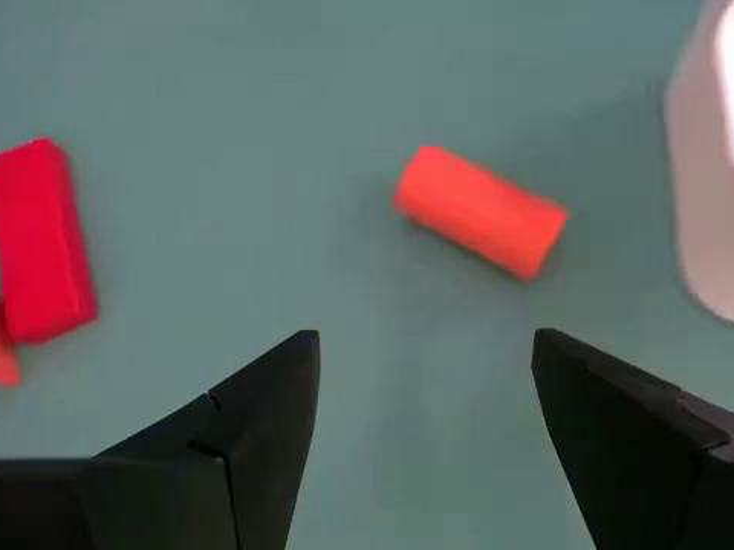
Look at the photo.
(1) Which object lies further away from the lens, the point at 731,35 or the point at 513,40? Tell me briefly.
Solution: The point at 513,40 is more distant.
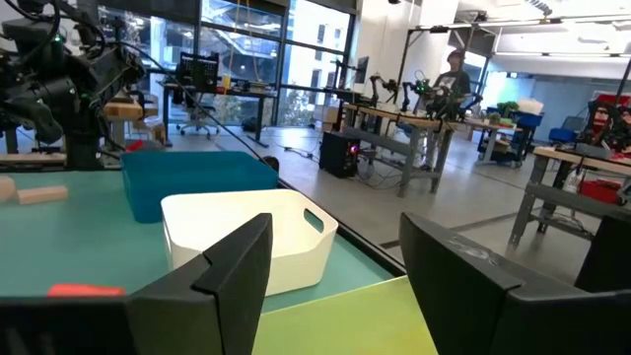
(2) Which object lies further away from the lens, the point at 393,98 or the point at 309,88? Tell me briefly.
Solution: The point at 309,88 is more distant.
